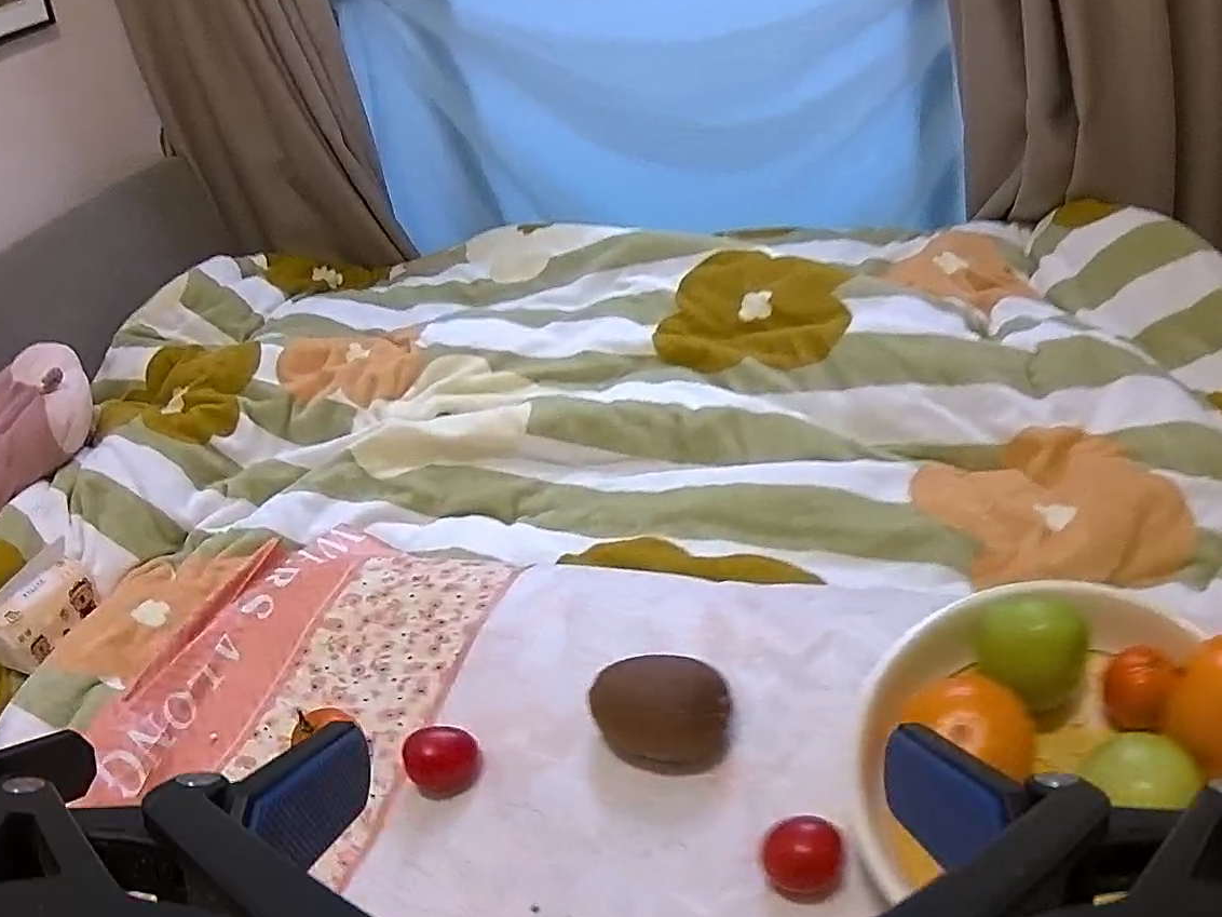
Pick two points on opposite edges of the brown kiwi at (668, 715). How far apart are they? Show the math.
Actual size ~ 6.3 cm
Endpoints: (592, 715), (732, 715)
Size in pixels = 732 - 592 = 140 px
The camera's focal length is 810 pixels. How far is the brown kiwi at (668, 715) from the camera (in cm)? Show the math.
Depth = focal length * actual size / size in pixels = 810 * 6.3 / 140 = 36.5 cm
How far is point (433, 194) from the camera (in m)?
1.560
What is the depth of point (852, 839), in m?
0.307
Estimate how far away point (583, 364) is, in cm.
100.5
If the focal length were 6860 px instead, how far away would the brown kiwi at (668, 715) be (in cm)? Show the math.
Depth = focal length * actual size / size in pixels = 6860 * 6.3 / 140 = 308.7 cm
